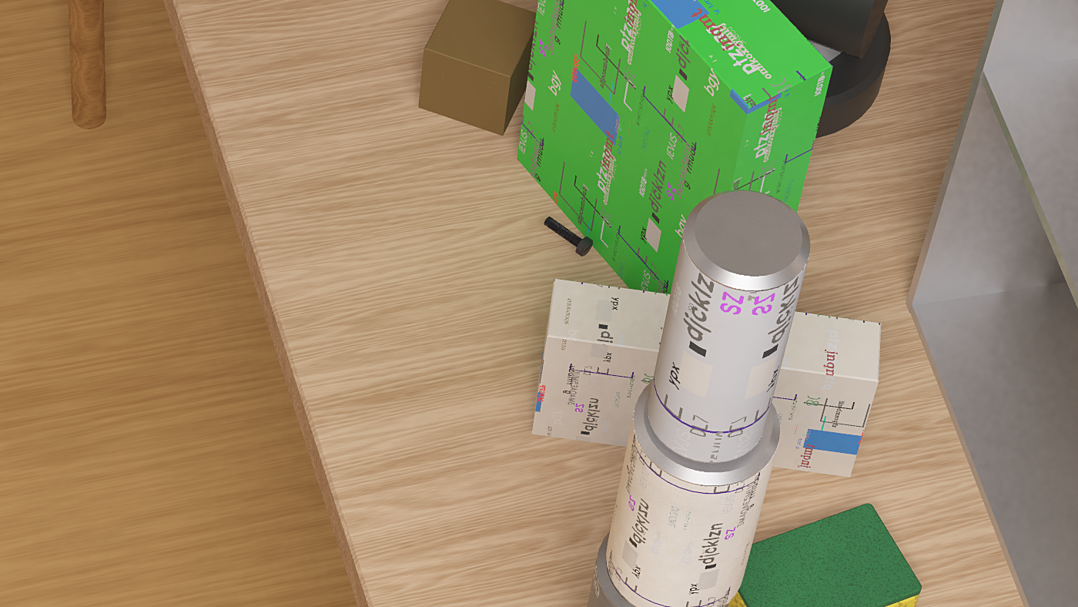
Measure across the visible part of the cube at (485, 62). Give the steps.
Actual size ≈ 6.4 cm
Edge pixels: (427, 43), (527, 77)
Size in pixels = sqrt((527 - 427)^2 + (77 - 43)^2) = 106 px
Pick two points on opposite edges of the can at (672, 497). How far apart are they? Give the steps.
Actual size ≈ 6.5 cm
Edge pixels: (619, 487), (759, 515)
Size in pixels = sqrt((759 - 619)^2 + (515 - 487)^2) = 143 px
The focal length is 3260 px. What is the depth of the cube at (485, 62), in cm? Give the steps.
Distance = focal length * actual size / size in pixels = 3260 * 6.4 / 106 = 196.8 cm
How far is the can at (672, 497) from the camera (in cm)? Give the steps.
Distance = focal length * actual size / size in pixels = 3260 * 6.5 / 143 = 148.2 cm
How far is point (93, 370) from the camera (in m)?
2.55
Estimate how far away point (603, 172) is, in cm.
181.2
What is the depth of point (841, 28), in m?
1.85
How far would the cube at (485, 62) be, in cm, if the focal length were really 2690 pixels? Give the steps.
Distance = focal length * actual size / size in pixels = 2690 * 6.4 / 106 = 162.4 cm
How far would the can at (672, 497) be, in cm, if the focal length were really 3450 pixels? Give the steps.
Distance = focal length * actual size / size in pixels = 3450 * 6.5 / 143 = 156.8 cm
